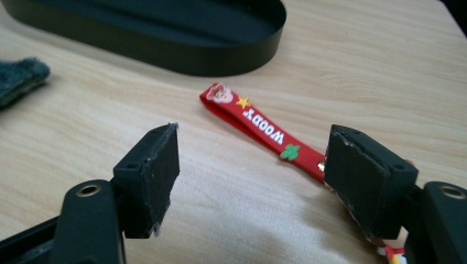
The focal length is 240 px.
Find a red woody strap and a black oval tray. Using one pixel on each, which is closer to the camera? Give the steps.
Red woody strap: at (230, 107), depth: about 16.4 cm
Black oval tray: at (202, 37), depth: about 23.7 cm
Depths: 16.4 < 23.7
Closer to the camera: red woody strap
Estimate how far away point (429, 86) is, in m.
0.231
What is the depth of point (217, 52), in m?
0.184
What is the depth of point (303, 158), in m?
0.152
